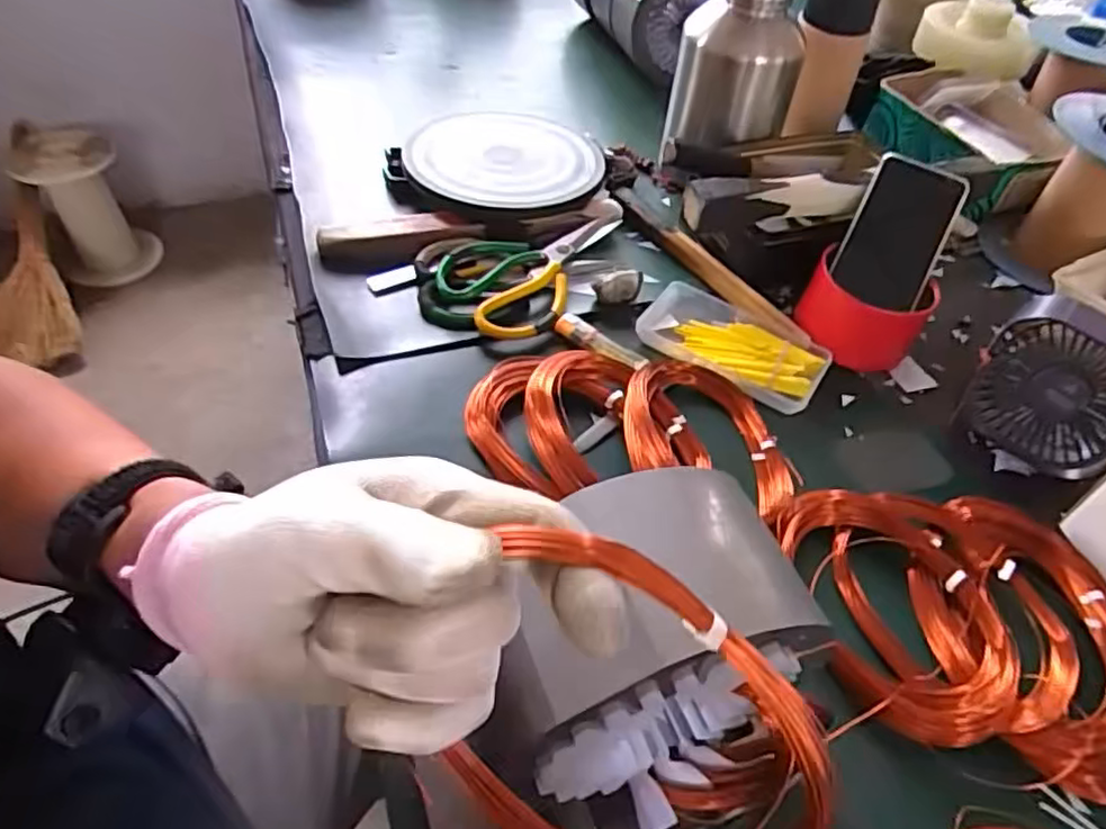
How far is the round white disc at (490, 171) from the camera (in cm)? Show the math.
Edge pixels: (402, 164), (605, 164)
Physical size: about 20.6 cm
Apparent size = 605 - 402 = 203 px
Focal length: about 720 px
Distance from the camera = focal length * physical size / apparent size = 720 * 20.6 / 203 = 73.1 cm
